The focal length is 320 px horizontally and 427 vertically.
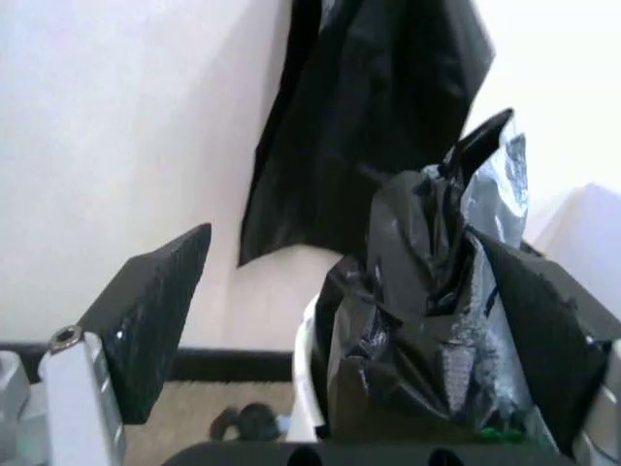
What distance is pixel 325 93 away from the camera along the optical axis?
36.6 centimetres

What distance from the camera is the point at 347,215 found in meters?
0.482

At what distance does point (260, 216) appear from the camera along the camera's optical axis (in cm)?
39.3

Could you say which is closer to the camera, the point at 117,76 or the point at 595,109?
the point at 117,76

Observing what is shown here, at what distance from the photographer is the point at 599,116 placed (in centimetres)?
57.2

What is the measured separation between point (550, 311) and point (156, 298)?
106 mm

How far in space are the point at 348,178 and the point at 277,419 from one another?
0.316 metres

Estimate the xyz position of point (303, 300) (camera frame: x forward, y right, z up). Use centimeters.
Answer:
(55.0, -0.9, -8.6)

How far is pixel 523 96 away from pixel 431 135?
21.6 cm

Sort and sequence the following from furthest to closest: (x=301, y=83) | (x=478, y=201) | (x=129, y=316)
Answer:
(x=301, y=83) > (x=478, y=201) > (x=129, y=316)

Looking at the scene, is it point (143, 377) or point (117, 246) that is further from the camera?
point (117, 246)

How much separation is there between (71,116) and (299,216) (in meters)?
0.289

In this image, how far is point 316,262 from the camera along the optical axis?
530 millimetres

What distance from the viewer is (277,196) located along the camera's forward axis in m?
0.399

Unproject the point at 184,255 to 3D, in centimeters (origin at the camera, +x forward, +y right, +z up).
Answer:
(10.4, -4.1, -0.5)

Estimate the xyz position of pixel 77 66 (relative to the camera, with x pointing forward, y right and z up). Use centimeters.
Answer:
(34.9, -25.9, 14.1)

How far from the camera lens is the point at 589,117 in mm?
566

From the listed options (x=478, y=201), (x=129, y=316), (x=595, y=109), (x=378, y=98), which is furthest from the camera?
(x=595, y=109)

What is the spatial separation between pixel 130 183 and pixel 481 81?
46.3 cm

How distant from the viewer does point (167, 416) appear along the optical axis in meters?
0.479

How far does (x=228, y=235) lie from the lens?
0.467m

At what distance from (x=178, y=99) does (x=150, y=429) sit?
355mm
